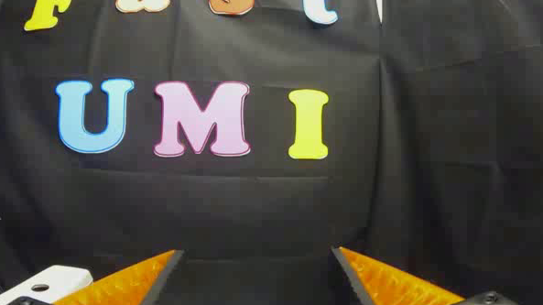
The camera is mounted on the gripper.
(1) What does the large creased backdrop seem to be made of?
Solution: Fabric or cloth
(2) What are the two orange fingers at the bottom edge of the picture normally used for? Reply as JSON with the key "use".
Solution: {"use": "gripping and holding objects"}
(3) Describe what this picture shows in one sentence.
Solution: Colorful letters, including a row spelling UMI, are on a wrinkled black cloth, with two orange gripper fingers at the bottom edge.
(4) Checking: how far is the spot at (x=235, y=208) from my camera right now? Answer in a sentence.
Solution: By my estimate, the spot at (x=235, y=208) is 1060 mm from the camera.
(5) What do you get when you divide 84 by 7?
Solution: Dividing 84 by 7 gives 12.
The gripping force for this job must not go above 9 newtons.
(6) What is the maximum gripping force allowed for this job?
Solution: 9 newtons
